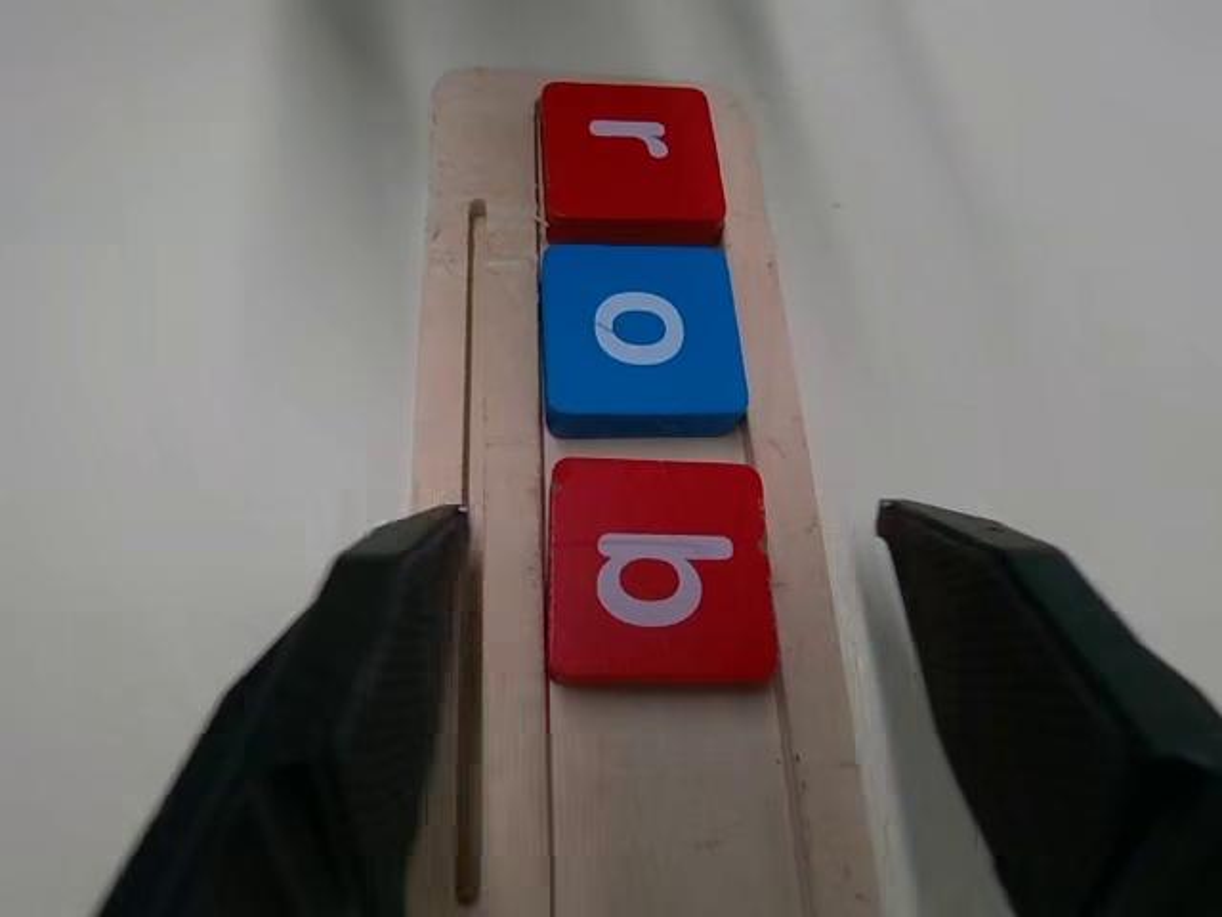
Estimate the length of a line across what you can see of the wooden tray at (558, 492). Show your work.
Physical size ≈ 6.3 cm
Edge pixels: (413, 492), (814, 492)
Apparent size = 814 - 413 = 401 px
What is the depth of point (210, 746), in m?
0.062
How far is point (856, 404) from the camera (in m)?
0.131
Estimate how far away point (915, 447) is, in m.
0.129
